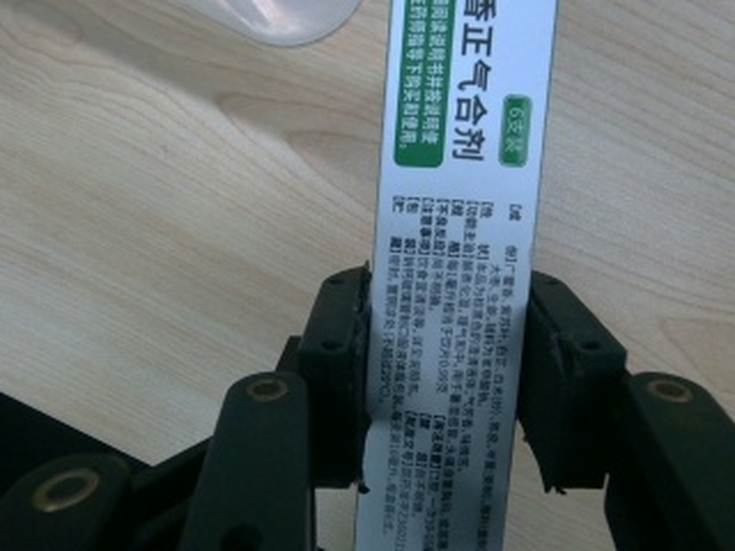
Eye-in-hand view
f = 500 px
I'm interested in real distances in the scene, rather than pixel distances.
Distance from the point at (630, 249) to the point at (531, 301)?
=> Around 0.103 m, point to point.
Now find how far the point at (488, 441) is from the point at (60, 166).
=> Close to 0.178 m.
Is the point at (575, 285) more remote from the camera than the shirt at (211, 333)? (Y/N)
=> I can't spot any shirt.
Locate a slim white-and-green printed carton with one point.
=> (458, 173)
